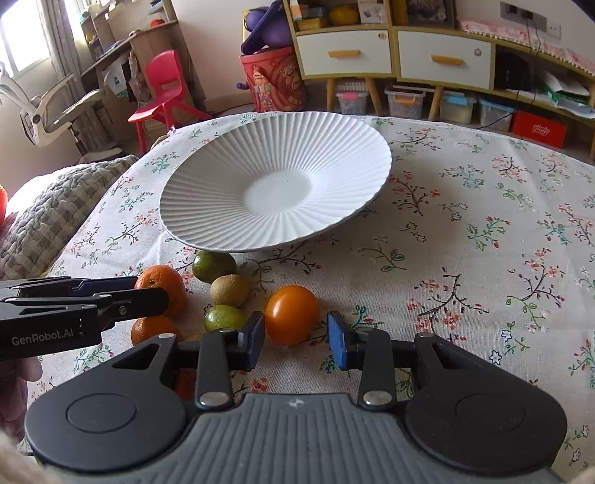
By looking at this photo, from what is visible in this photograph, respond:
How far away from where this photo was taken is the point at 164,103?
40.63 inches

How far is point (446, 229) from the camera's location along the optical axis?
0.196 metres

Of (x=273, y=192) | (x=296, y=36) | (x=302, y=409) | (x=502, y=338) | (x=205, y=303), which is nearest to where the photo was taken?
(x=302, y=409)

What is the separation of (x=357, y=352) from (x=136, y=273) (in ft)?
0.721

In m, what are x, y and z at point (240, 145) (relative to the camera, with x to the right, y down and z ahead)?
(-0.060, -0.120, 0.288)

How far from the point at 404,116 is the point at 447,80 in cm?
25.9

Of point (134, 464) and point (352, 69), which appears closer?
point (134, 464)

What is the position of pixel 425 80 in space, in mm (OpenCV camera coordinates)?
(485, -643, 799)

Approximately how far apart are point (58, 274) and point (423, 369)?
0.387 m

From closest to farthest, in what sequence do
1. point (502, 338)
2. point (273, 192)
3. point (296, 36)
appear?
point (502, 338) → point (273, 192) → point (296, 36)

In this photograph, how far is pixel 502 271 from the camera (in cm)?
16.1

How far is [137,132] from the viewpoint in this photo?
5.188ft

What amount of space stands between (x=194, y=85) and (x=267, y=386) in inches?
71.06

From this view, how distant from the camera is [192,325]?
185 mm

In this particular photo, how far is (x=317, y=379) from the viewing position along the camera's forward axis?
5.66 inches

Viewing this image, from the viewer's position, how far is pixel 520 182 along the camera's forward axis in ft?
0.709

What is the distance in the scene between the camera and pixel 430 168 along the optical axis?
0.250m

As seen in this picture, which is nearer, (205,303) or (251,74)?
(205,303)

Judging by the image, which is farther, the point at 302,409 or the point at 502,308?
the point at 502,308

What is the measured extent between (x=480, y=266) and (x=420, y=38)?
0.960 meters

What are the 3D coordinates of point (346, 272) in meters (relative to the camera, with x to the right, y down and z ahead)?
(0.035, 0.013, 0.186)

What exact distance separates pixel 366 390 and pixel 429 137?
0.324 metres

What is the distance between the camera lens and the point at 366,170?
212mm
